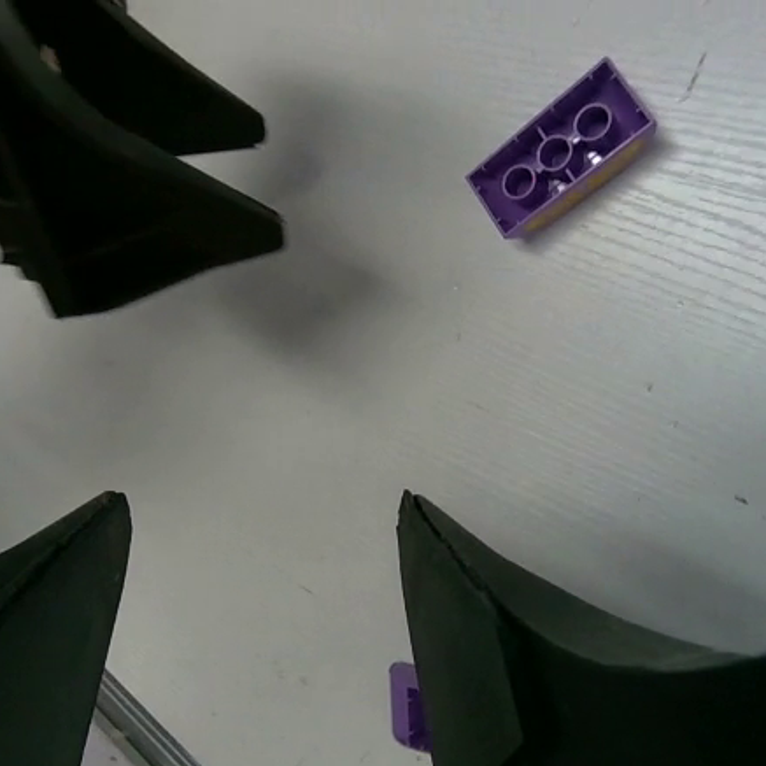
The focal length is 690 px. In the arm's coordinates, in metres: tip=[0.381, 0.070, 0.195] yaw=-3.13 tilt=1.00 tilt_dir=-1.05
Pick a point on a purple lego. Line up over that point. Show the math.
Purple lego: pixel (595, 130)
Spot straight below the gripper: (532, 450)
Error right in the image ≈ 0.026 m
Error up in the image ≈ 0.123 m
Image right, in the arm's axes = (cos(yaw), sin(yaw)) = (cos(-3.13), sin(-3.13)) = (-1.000, -0.012)
Image up, in the arm's axes = (-sin(yaw), cos(yaw)) = (0.012, -1.000)
Move = error right × image right + error up × image up = 0.026 × (-1.000, -0.012) + 0.123 × (0.012, -1.000) = (-0.025, -0.123) m
New position = tip + move = (0.381, 0.070) + (-0.025, -0.123) = (0.356, -0.053) m
Distance to move = √((-0.025)² + (-0.123)²) = 0.126 m
Lined up to begin with (within 0.02 m)? 0.126 ≥ 0.02, so no
